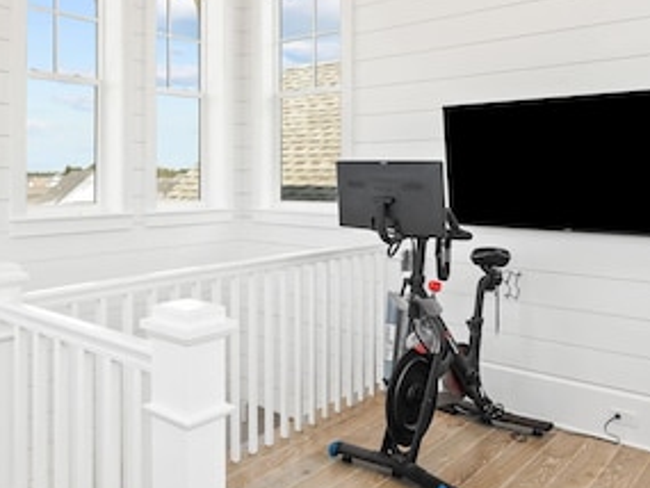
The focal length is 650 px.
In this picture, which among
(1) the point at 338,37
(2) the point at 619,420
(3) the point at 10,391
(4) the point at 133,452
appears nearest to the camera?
(4) the point at 133,452

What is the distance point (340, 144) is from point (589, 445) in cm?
214

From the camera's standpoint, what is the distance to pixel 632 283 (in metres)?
3.65

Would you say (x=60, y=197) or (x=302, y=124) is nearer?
(x=60, y=197)

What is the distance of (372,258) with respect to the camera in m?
4.05

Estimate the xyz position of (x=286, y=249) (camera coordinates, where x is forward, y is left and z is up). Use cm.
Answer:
(480, 31, -3)

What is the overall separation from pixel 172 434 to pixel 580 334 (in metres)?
2.74

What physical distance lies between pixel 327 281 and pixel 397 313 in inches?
20.0

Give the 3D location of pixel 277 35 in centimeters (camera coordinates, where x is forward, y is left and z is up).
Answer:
(487, 37, 160)

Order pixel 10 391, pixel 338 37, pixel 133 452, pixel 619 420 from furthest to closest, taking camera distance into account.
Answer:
1. pixel 338 37
2. pixel 619 420
3. pixel 10 391
4. pixel 133 452

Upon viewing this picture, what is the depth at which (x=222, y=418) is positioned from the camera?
5.38ft

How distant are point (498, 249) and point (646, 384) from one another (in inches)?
34.8

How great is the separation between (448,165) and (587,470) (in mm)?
1625

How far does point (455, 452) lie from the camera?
3444 millimetres

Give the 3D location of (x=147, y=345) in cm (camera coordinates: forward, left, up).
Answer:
(171, 48, -27)

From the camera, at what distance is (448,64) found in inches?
158

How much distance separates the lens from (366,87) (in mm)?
4326

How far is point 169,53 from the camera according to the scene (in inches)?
177

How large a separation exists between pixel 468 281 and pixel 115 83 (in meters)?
2.47

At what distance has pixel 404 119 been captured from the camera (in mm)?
4203

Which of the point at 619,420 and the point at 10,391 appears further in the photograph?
the point at 619,420

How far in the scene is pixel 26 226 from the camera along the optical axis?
341 cm
